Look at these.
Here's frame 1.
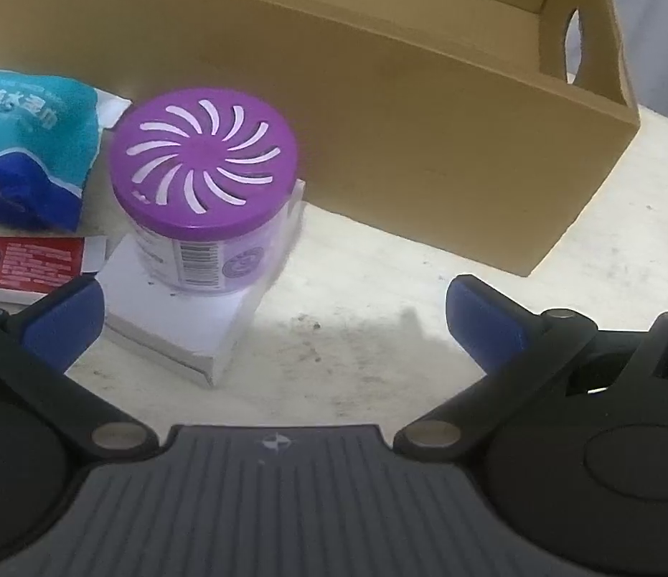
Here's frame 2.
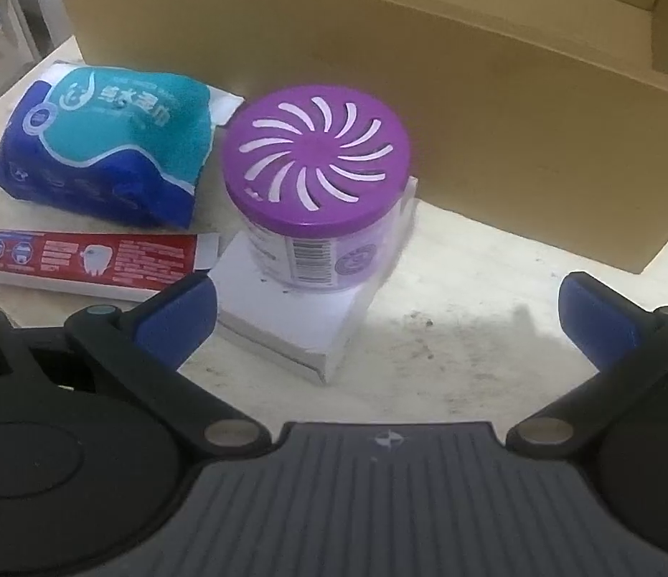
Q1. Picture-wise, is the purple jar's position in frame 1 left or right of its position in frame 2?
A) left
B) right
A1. A

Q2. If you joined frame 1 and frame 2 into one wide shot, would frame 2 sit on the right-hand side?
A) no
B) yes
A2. A

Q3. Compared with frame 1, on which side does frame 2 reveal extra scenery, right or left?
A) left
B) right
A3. A

